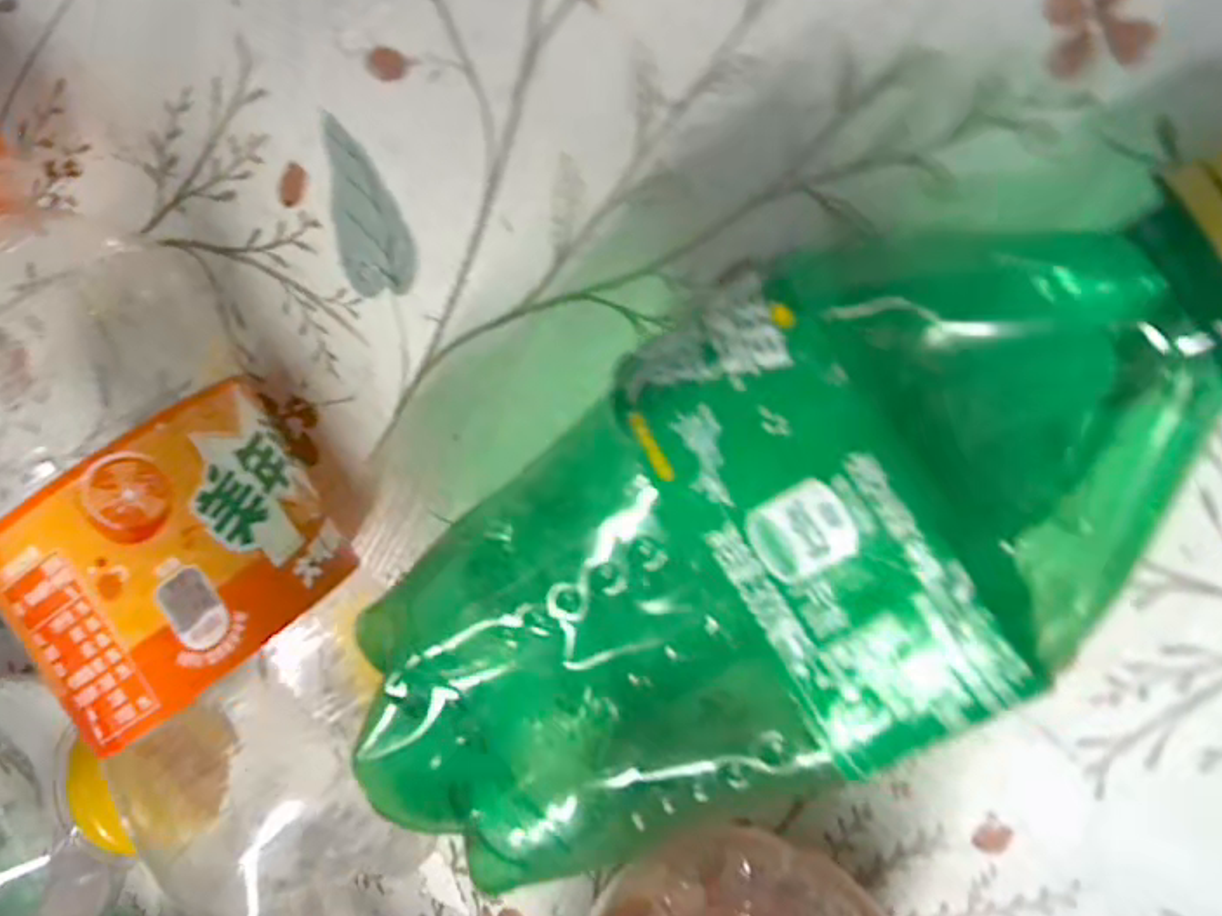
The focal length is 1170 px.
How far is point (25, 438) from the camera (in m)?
0.193
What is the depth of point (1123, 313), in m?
0.148
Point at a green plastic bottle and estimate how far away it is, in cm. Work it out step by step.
Position in the image: (828, 537)
Edges: (770, 272), (987, 715)
Span in pixels = √((987 − 770)² + (715 − 272)²) = 493 px
Physical span ≈ 6.3 cm
Distance = focal length × physical span / span in pixels = 1170 × 6.3 / 493 = 15.0 cm
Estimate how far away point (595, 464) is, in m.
0.173
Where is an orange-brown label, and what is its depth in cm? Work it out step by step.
Position in the image: (143, 574)
Edges: (101, 452), (248, 655)
Span in pixels = √((248 − 101)² + (655 − 452)²) = 251 px
Physical span ≈ 4.0 cm
Distance = focal length × physical span / span in pixels = 1170 × 4.0 / 251 = 18.6 cm
